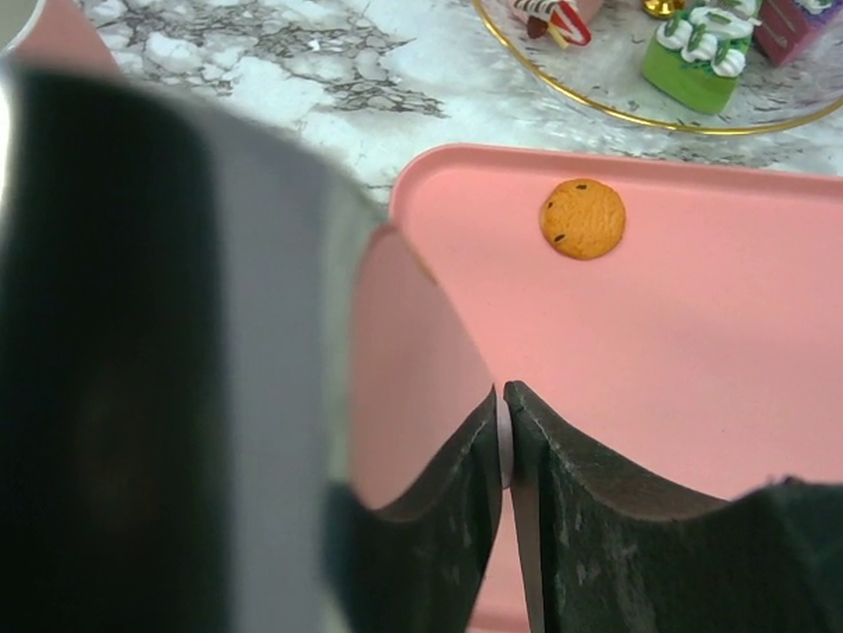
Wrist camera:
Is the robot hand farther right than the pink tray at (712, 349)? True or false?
false
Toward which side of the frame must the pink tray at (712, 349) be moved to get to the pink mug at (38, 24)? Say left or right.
left
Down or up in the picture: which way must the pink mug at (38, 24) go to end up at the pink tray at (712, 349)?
down
